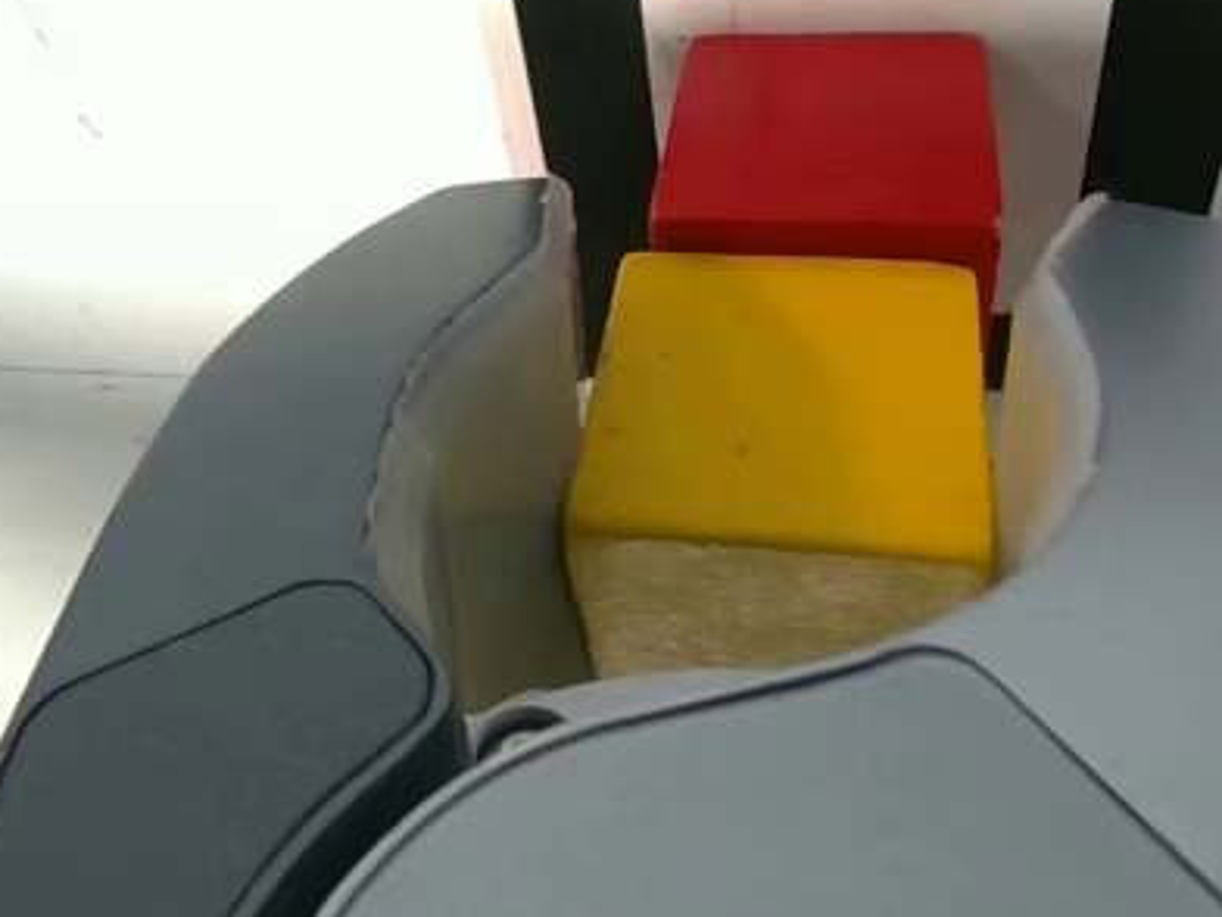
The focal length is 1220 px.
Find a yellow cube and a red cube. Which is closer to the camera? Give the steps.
Yellow cube: pixel (780, 491), depth ≈ 11.3 cm
Red cube: pixel (843, 145), depth ≈ 14.6 cm
Comparison: 11.3 < 14.6
Closer: yellow cube
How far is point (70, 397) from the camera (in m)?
0.256
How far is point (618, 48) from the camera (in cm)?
17.4
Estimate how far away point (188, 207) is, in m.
0.211
